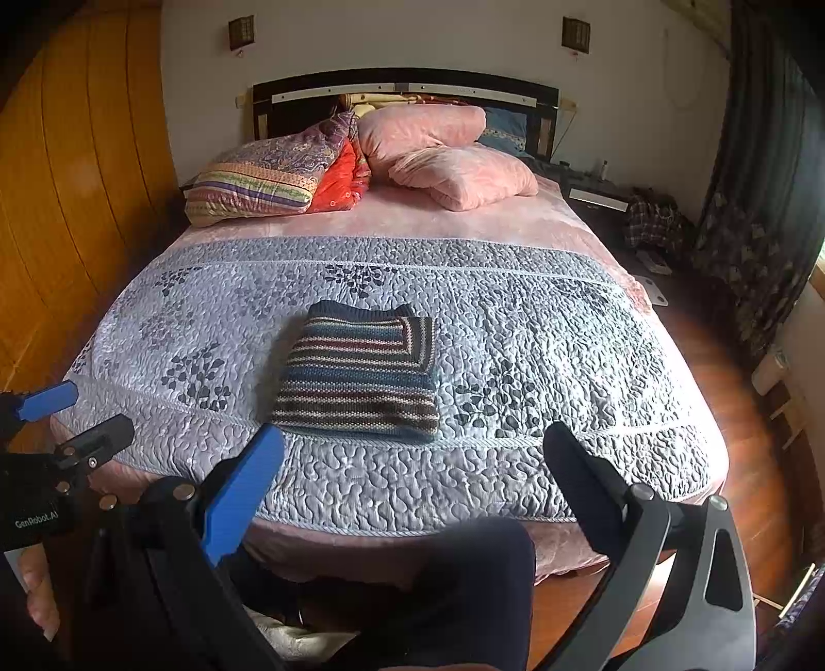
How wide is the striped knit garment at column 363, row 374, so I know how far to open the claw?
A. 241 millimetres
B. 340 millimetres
A.
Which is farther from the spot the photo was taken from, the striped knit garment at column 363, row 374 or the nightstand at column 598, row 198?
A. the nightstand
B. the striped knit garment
A.
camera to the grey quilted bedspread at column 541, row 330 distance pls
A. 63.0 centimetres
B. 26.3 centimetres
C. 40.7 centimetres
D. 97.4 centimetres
A.
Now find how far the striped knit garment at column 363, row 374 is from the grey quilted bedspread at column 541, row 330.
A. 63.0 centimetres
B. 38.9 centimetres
B.
